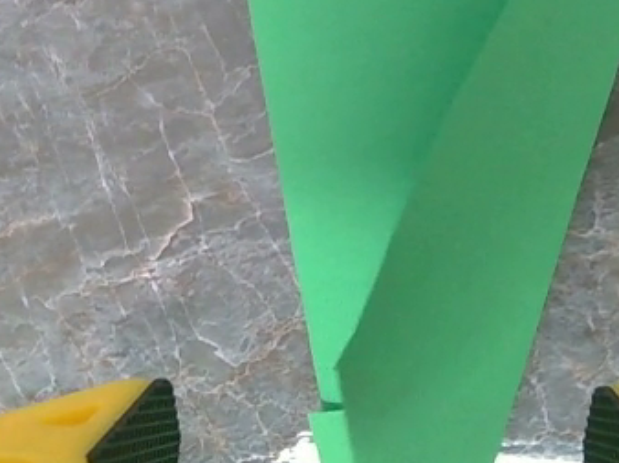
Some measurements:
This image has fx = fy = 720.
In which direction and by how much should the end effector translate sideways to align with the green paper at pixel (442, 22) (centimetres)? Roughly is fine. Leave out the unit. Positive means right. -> 1
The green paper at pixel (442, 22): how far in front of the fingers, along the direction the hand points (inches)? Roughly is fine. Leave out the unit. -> 2
